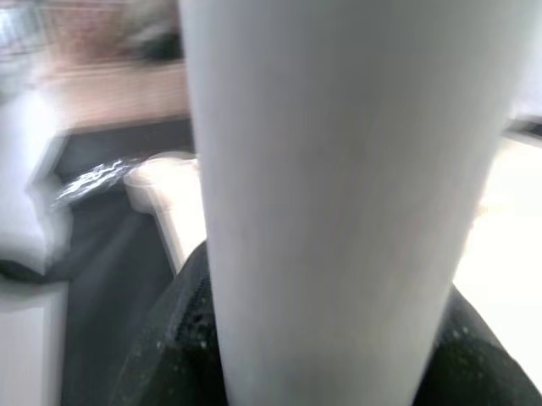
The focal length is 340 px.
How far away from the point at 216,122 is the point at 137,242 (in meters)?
0.300

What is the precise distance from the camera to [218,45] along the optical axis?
4.6 centimetres

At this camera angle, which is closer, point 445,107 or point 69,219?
point 445,107

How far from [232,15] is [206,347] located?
0.167 ft

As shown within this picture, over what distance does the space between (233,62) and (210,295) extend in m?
0.041

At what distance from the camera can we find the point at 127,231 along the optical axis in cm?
33.4

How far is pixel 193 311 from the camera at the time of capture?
0.199 ft

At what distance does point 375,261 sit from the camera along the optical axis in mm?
53

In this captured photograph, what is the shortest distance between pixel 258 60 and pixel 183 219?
275 millimetres

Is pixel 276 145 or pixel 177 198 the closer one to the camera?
pixel 276 145

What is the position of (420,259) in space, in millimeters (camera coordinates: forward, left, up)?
(54, -23, -9)

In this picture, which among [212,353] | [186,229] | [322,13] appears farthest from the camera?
[186,229]

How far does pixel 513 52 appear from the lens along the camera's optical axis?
0.044 m

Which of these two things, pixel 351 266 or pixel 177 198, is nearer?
pixel 351 266

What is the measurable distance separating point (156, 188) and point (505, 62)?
0.338 metres

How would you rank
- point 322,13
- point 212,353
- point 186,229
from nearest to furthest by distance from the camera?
point 322,13 → point 212,353 → point 186,229

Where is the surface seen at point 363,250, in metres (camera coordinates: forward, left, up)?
(0.052, -0.014, -0.008)

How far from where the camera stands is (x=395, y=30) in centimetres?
3.9

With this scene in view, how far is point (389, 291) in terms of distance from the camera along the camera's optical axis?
56 millimetres

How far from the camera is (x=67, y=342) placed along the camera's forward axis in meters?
0.237

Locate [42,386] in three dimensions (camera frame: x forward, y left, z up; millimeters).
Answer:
(214, 144, -118)

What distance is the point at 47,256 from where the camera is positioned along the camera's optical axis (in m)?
0.305

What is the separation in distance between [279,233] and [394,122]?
2.3 cm
